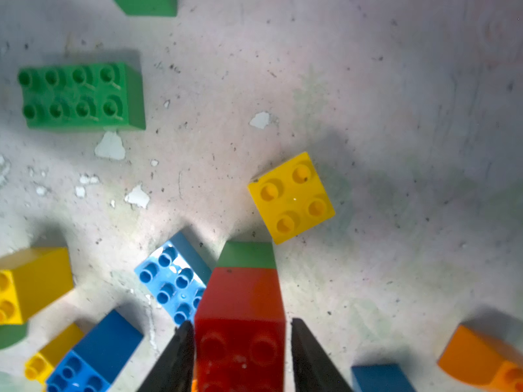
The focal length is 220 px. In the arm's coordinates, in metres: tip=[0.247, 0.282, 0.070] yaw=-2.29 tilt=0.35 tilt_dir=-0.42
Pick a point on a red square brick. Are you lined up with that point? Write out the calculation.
Red square brick: at (239, 292)
Spot straight below the gripper: (238, 329)
Offset right in the picture: about 0.000 m
Offset up in the picture: about 0.017 m
Picture right, in the arm's axes = (cos(yaw), sin(yaw)) = (cos(-2.29), sin(-2.29)) = (-0.659, -0.752)
Picture up, in the arm's axes = (-sin(yaw), cos(yaw)) = (0.752, -0.659)
Move = offset right * picture right + offset up * picture up = 0.000 * (-0.659, -0.752) + 0.017 * (0.752, -0.659) = (0.013, -0.011) m
New position = tip + move = (0.247, 0.282) + (0.013, -0.011) = (0.260, 0.271) m
Distance to move = sqrt(0.013^2 + (-0.011)^2) = 0.017 m
Lined up (within 0.02 m)? 0.017 < 0.02, so yes
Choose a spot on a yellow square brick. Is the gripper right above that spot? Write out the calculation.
Yellow square brick: at (290, 197)
Spot straight below the gripper: (238, 329)
Offset right in the picture: about 0.022 m
Offset up in the picture: about 0.051 m
Picture right, in the arm's axes = (cos(yaw), sin(yaw)) = (cos(-2.29), sin(-2.29)) = (-0.659, -0.752)
Picture up, in the arm's axes = (-sin(yaw), cos(yaw)) = (0.752, -0.659)
Move = offset right * picture right + offset up * picture up = 0.022 * (-0.659, -0.752) + 0.051 * (0.752, -0.659) = (0.024, -0.050) m
New position = tip + move = (0.247, 0.282) + (0.024, -0.050) = (0.271, 0.232) m
Distance to move = sqrt(0.024^2 + (-0.050)^2) = 0.055 m
Lined up (within 0.02 m)? 0.055 >= 0.02, so no
